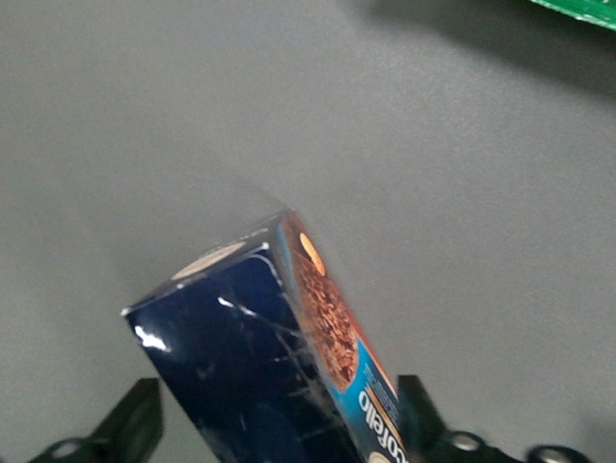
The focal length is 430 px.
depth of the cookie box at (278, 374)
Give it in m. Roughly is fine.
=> 0.13 meters.
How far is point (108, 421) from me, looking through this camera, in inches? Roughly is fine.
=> The depth is 5 inches.
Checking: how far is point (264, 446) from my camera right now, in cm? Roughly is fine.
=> Close to 13 centimeters.
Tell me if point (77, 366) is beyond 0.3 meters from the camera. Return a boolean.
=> False
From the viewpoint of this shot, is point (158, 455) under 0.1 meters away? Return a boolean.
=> False
